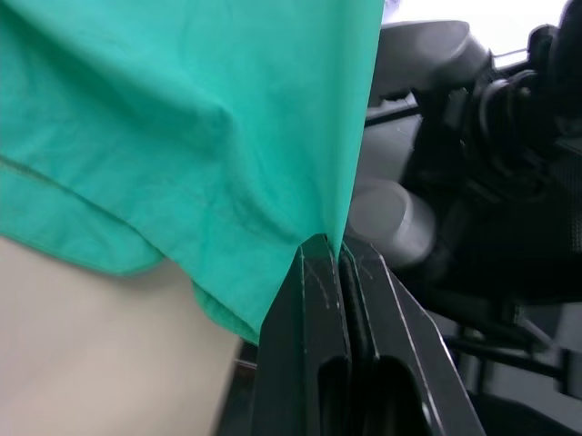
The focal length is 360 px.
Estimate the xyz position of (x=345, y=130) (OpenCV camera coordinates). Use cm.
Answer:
(1.3, -2.1, 8.6)

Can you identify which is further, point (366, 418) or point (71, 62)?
point (71, 62)

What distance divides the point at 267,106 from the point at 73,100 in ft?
0.285

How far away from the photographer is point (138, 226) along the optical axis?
13.8 centimetres

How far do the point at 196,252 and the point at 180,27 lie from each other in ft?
0.294

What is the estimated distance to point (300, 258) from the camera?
7.5 centimetres

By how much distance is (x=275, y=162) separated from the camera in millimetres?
116

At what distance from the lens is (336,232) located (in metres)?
0.084

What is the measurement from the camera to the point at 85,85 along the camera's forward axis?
14.6 centimetres

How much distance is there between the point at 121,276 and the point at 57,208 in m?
0.038

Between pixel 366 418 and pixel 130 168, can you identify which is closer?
pixel 366 418

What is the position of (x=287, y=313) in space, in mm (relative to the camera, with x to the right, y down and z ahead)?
(-1, 17, 63)

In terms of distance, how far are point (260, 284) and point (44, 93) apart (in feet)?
0.401

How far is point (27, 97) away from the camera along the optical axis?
14.5 centimetres

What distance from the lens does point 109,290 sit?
14.4cm

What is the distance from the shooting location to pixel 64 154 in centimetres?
14.5

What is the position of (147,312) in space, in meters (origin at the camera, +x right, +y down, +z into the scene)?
(-0.057, 0.038, 0.143)

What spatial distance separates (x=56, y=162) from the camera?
14.4 centimetres

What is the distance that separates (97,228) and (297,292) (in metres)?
0.109

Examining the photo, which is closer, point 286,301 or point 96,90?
point 286,301

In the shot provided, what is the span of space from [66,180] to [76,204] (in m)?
0.010
